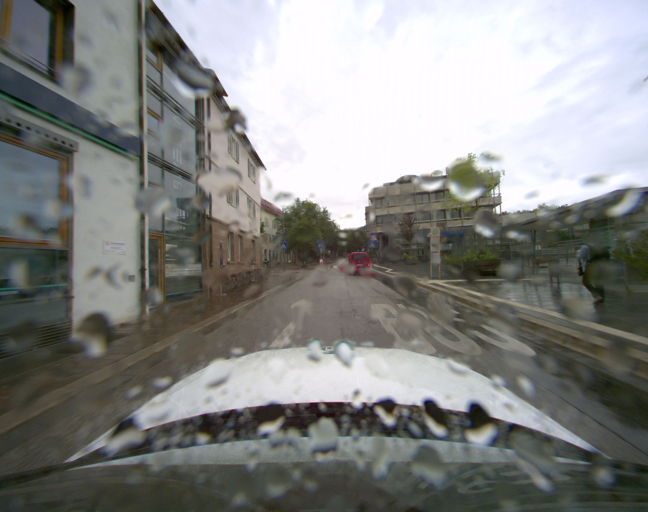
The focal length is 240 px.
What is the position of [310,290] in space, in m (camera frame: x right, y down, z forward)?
(-0.80, 1.58, 10.77)

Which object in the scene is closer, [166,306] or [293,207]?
[166,306]

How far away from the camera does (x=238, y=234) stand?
1343 centimetres

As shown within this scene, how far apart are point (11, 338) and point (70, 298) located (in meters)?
0.98

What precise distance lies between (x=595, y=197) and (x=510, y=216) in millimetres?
86187

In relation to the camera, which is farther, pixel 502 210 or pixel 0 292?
pixel 502 210

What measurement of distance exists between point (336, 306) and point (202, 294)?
543 cm

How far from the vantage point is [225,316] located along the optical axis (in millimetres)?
6299

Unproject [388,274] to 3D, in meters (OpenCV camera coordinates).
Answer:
(4.63, 1.54, 18.66)

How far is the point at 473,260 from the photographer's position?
1445 cm

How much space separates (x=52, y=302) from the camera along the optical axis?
446 cm

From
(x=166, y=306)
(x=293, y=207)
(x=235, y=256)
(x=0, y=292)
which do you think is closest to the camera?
(x=0, y=292)

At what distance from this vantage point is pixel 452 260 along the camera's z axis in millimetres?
15593

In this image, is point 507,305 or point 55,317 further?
point 507,305

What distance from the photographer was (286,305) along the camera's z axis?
7.69 m

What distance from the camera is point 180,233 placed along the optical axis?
9.85 meters

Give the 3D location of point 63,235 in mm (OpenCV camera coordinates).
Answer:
(-5093, -365, 4660)

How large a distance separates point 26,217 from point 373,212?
149 feet

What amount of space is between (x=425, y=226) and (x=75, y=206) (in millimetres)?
45370

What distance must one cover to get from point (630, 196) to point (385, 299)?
25.6 ft

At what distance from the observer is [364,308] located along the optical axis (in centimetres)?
695

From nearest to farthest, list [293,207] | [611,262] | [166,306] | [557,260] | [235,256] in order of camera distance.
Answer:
[611,262]
[166,306]
[557,260]
[235,256]
[293,207]

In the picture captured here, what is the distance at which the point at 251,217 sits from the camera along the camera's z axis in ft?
54.6
